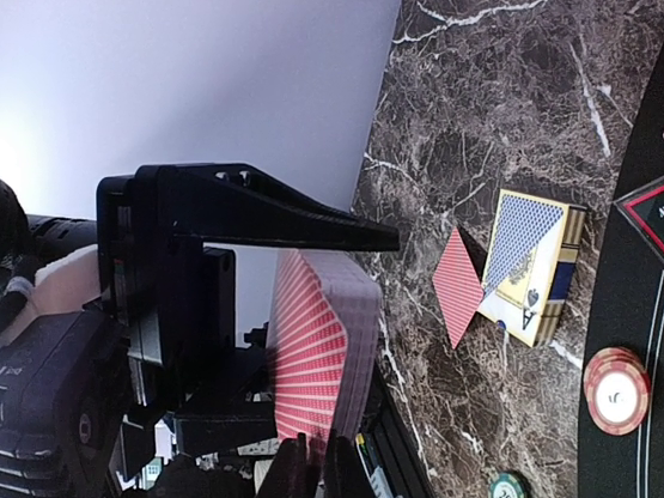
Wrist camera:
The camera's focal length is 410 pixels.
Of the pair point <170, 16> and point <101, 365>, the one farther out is point <170, 16>.
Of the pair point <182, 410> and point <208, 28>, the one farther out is point <208, 28>.
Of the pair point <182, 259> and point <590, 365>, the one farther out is point <590, 365>.
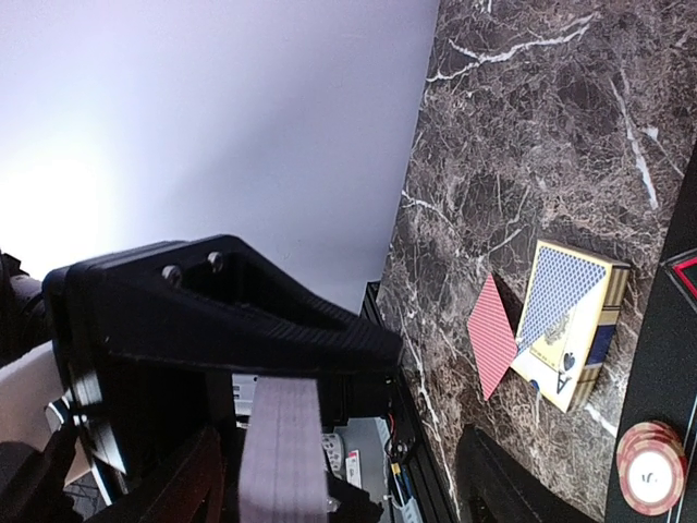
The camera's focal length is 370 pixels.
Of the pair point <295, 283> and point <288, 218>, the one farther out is point <288, 218>.
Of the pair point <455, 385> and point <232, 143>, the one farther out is point <232, 143>.
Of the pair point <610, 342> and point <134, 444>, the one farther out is point <610, 342>.
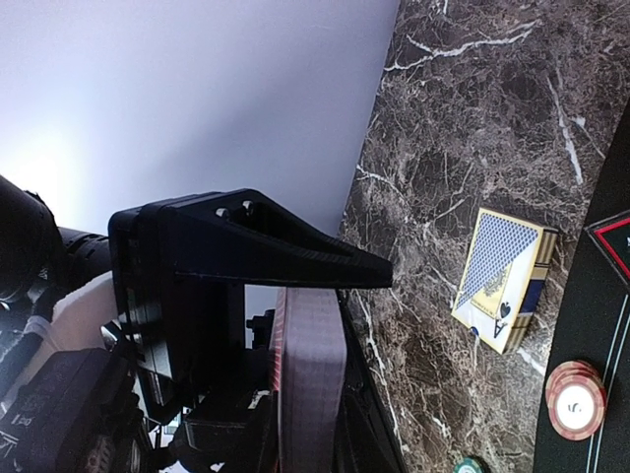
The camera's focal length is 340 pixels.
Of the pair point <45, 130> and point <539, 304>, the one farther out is point <45, 130>.
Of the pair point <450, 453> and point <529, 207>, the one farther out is point <450, 453>.
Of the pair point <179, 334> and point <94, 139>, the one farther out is point <94, 139>.
